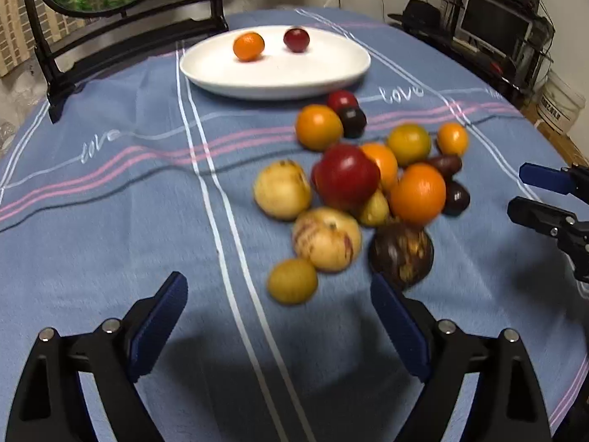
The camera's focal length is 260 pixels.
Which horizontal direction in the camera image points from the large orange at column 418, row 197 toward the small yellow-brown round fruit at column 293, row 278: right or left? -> left
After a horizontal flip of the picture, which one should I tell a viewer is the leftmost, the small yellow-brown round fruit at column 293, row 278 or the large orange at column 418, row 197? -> the large orange
